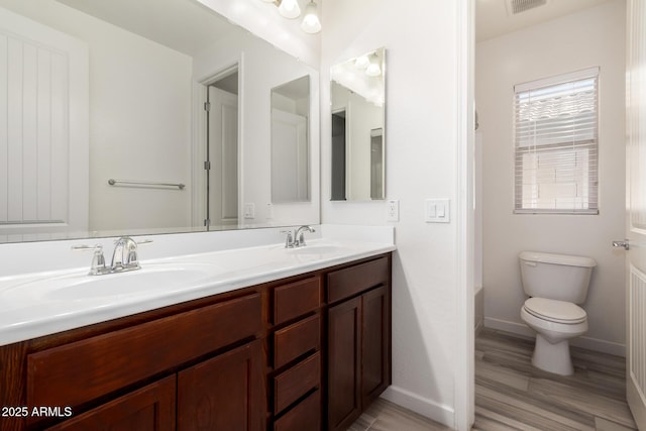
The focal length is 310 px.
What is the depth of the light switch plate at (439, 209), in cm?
155.9
